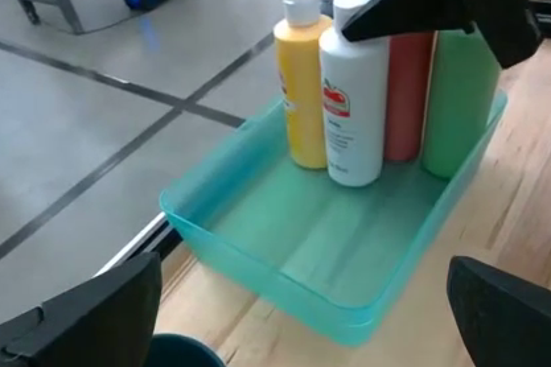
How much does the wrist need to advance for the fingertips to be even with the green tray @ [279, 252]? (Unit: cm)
23
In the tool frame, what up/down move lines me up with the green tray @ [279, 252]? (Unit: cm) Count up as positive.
-10
